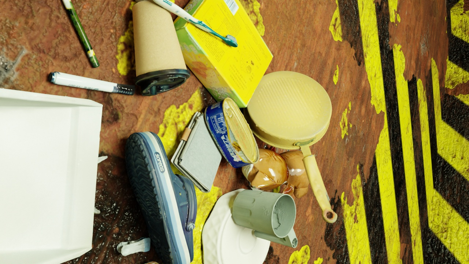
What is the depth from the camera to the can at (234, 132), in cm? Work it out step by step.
Edges: (216, 102), (248, 164)
Actual size across the view ~ 14.2 cm
Size in pixels = sqrt((248 - 216)**2 + (164 - 102)**2) = 70 px
Focal length ~ 340 px
Depth = focal length * actual size / size in pixels = 340 * 14.2 / 70 = 69.0 cm
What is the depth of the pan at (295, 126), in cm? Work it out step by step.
Edges: (246, 107), (337, 219)
Actual size across the view ~ 31.4 cm
Size in pixels = sqrt((337 - 246)**2 + (219 - 107)**2) = 144 px
Depth = focal length * actual size / size in pixels = 340 * 31.4 / 144 = 74.1 cm
